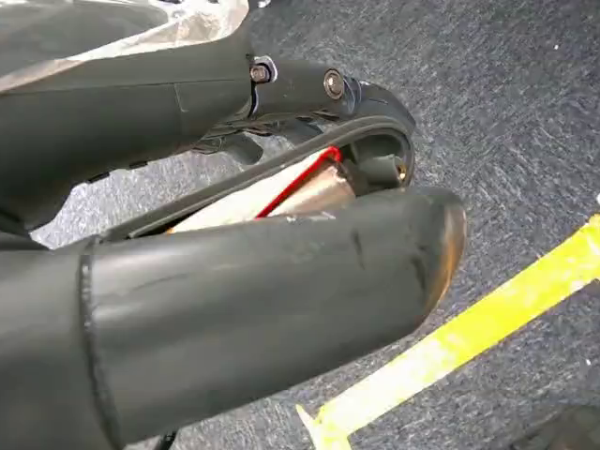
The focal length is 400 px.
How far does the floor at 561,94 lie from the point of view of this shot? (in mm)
around 581 millimetres
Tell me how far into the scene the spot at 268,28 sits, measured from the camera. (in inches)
around 40.7 inches
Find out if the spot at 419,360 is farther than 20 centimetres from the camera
yes
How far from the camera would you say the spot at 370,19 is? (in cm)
around 84.5 centimetres
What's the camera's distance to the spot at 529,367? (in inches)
around 20.1 inches
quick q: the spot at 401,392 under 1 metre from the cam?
yes
